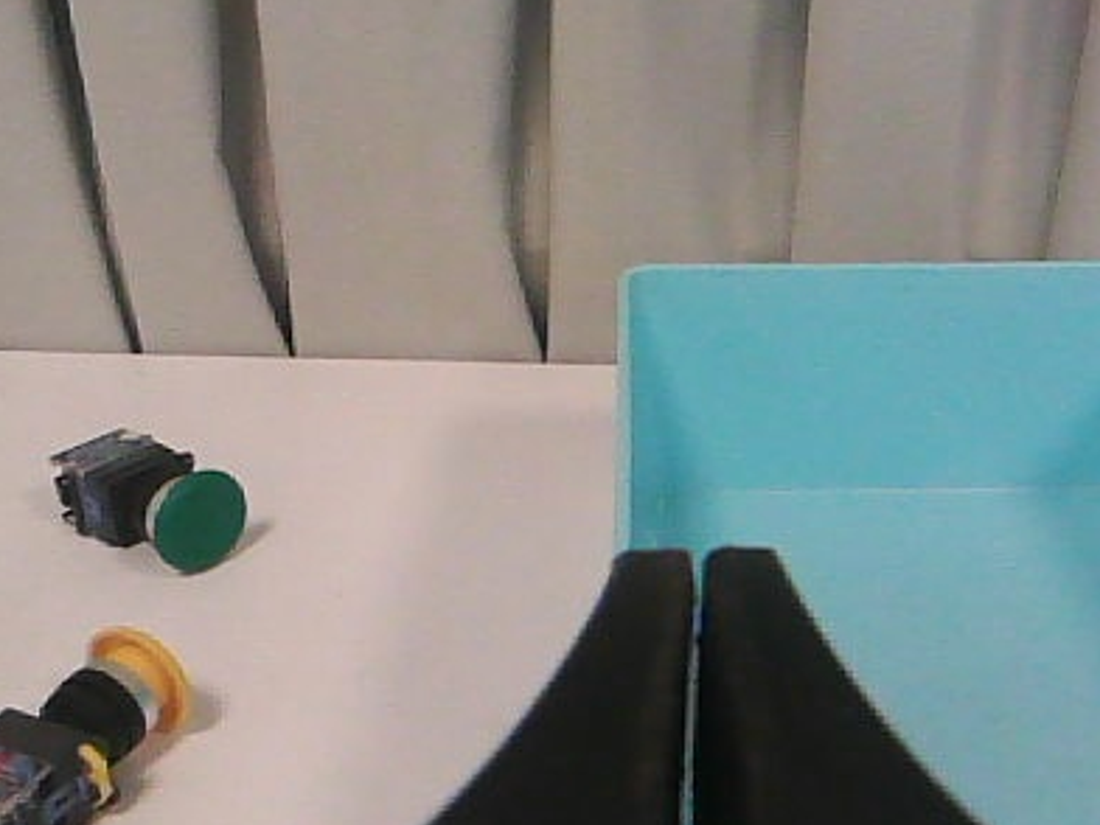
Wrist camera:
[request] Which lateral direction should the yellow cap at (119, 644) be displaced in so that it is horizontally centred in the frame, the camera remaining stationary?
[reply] Right
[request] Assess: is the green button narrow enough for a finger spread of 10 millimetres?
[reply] Nope
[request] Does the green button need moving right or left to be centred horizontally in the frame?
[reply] Right
